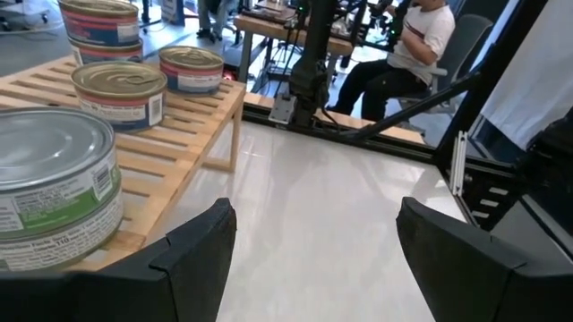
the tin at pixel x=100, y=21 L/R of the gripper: left
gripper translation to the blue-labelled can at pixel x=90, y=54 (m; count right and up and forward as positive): [-0.25, +0.06, +0.28]
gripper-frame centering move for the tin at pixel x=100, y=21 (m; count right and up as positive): [-0.23, +0.10]
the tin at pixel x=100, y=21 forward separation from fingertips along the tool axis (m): 0.28
